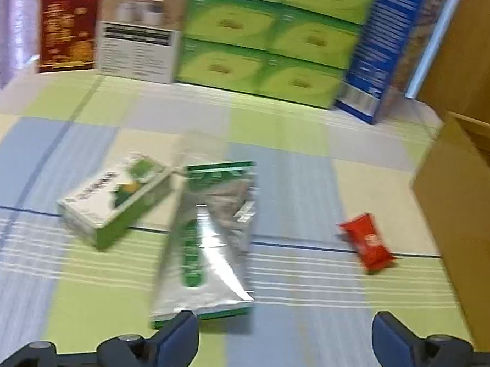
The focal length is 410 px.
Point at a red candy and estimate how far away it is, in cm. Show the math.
Position in the image: (360, 230)
Edges: (354, 218), (382, 269)
Apparent size = sqrt((382 - 354)**2 + (269 - 218)**2) = 58 px
Physical size ~ 6.3 cm
Distance = focal length * physical size / apparent size = 410 * 6.3 / 58 = 44.5 cm
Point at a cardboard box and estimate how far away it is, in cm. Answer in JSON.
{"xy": [144, 5], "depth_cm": 51.0}
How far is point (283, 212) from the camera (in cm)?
46.2
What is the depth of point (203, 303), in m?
0.318
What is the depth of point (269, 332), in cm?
34.2
